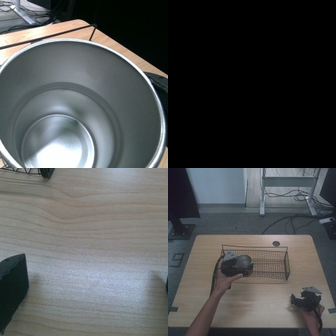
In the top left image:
Identify whichever of the point at <159, 37> and the steel cup at <73, 116> lies farther from the camera.
Answer:
point at <159, 37>
Depth to the point at <12, 1>, please. [meters] Digits only.
Answer:
1.938
Work out how far the point at <143, 106> is from the steel cup at <73, 116>. [meters] Digits only.
Answer:
0.051
camera to the point at <28, 163> distance pls
[meters] Digits only.
Answer:
0.094
How far into the scene is the point at <140, 15>, counting from the camera (meters)? Digits only.
Answer:
1.113
